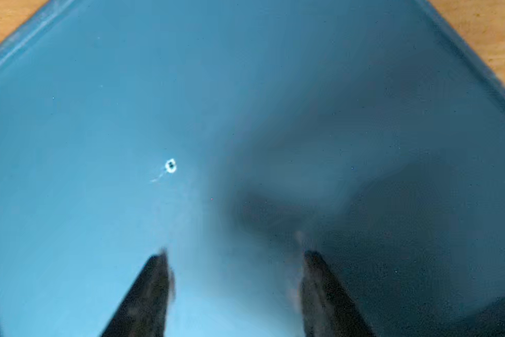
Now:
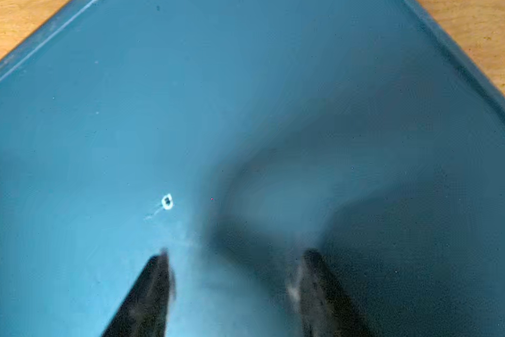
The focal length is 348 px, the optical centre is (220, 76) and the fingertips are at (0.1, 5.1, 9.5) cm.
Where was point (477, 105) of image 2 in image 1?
[467, 80]
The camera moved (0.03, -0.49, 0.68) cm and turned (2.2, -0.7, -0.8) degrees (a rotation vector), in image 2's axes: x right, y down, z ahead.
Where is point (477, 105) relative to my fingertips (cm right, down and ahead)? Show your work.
In image 1: (467, 80)
Lens distortion: small, but non-square pixels can throw off triangulation
Depth ≈ 9.3 cm
Right of the camera = (x - centre x) * depth / focal length = (477 - 220) * 9.3 / 348 = 6.9 cm
Down from the camera = (y - centre y) * depth / focal length = (105 - 76) * 9.3 / 348 = 0.8 cm
From the fingertips = (right, down, depth) - fingertips = (6.9, 0.8, 9.3) - (0.1, 5.1, 9.5) = (6.8, -4.3, -0.2) cm
Between the fingers? no
